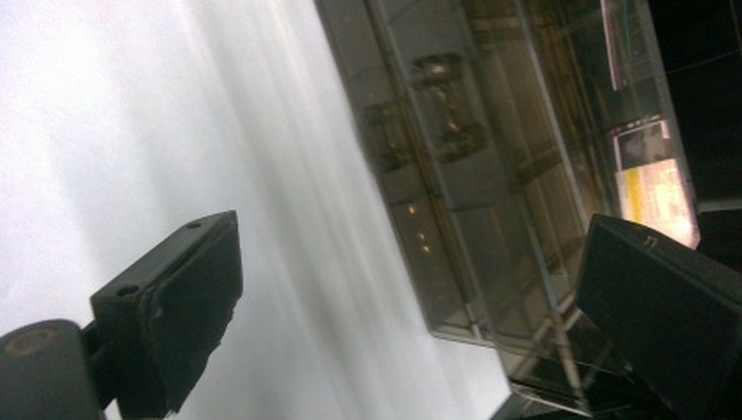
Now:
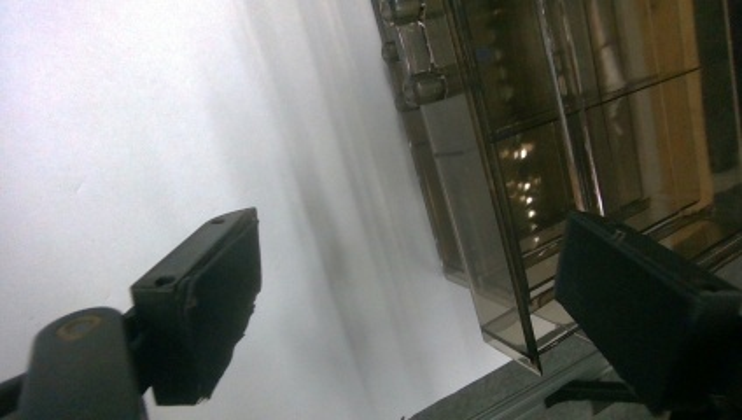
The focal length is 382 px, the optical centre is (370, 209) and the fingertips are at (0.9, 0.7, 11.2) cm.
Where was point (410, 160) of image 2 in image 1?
[386, 219]
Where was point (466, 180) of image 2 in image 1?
[494, 232]
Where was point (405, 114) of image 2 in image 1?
[379, 175]
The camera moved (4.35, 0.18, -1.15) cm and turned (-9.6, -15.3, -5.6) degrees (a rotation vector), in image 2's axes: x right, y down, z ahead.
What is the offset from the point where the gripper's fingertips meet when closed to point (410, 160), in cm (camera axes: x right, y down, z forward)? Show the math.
In image 1: (386, 219)
Lens distortion: small
Corrected for the turn = (386, 219) rotated by (9.6, 15.3, 5.6) degrees = (495, 160)
Disparity in x = 495 - 410 = 85 px
Pixels from centre = 495 - 370 = 125 px
Depth = (focal length * move right - pixels from centre * move ahead) / disparity = (382 * 4.35 - 125 * (-1.15)) / 85 = (1661.7 - (-143.75)) / 85 = 1805.45 / 85 = 21.2 cm
Right of the camera = (x - centre x) * depth / focal length = (410 - 370) * 21.2 / 382 = 2.2 cm
Down from the camera = (y - centre y) * depth / focal length = (160 - 209) * 21.2 / 382 = -2.7 cm
Offset = (right, down, depth) - fingertips = (2.2, -2.7, 21.2) - (0.9, 0.7, 11.2) = (1.3, -3.4, 10.0) cm
Between the fingers? no
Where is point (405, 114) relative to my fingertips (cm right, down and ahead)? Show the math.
In image 1: (379, 175)
Lens distortion: small
Corrected for the turn = (379, 175) rotated by (9.6, 15.3, 5.6) degrees = (493, 112)
Disparity in x = 493 - 405 = 88 px
Pixels from centre = 493 - 370 = 123 px
Depth = (focal length * move right - pixels from centre * move ahead) / disparity = (382 * 4.35 - 123 * (-1.15)) / 88 = (1661.7 - (-141.45)) / 88 = 1803.15 / 88 = 20.5 cm
Right of the camera = (x - centre x) * depth / focal length = (405 - 370) * 20.5 / 382 = 1.9 cm
Down from the camera = (y - centre y) * depth / focal length = (114 - 209) * 20.5 / 382 = -5.1 cm
Offset = (right, down, depth) - fingertips = (1.9, -5.1, 20.5) - (0.9, 0.7, 11.2) = (1.0, -5.8, 9.3) cm
Between the fingers? no
